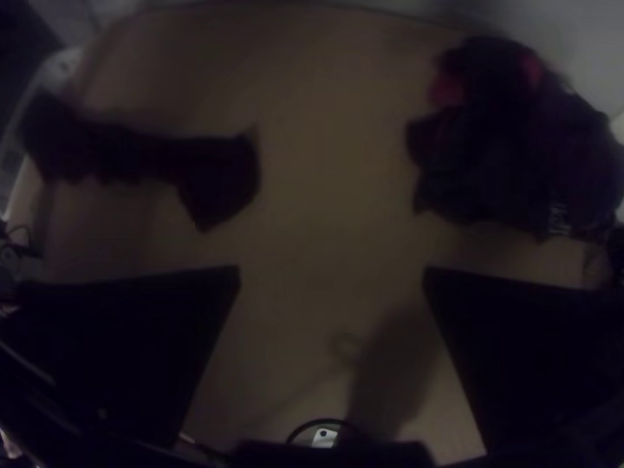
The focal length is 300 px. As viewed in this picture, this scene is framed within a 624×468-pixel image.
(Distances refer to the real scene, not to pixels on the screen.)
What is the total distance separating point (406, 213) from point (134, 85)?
0.568 meters

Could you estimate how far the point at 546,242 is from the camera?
31.3 centimetres

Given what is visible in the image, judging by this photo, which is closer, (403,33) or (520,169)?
(520,169)

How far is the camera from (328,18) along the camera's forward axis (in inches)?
17.07

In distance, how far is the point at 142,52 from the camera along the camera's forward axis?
49.8 cm

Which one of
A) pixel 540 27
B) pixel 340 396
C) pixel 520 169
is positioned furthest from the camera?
pixel 540 27

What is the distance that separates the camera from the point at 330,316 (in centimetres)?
34.3

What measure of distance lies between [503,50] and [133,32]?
0.811 metres

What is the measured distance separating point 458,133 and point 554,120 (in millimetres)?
123

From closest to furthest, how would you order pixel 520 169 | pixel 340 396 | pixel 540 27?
pixel 520 169, pixel 340 396, pixel 540 27

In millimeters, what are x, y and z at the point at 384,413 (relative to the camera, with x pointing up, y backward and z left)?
(-223, -309, -82)

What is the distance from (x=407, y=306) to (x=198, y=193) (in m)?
0.309

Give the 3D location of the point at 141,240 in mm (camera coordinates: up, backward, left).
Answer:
(-17, -399, 258)

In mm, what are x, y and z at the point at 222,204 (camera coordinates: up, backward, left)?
(37, -385, 120)

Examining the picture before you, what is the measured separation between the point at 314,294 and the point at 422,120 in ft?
0.883

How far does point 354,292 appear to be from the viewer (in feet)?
1.130

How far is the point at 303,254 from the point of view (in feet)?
1.186

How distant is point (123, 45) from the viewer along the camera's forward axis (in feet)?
1.715

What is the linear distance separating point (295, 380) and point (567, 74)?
843mm

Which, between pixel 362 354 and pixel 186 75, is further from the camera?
pixel 186 75

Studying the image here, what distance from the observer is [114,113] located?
468 millimetres

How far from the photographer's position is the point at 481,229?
333 mm

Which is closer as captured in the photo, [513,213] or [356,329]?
[513,213]
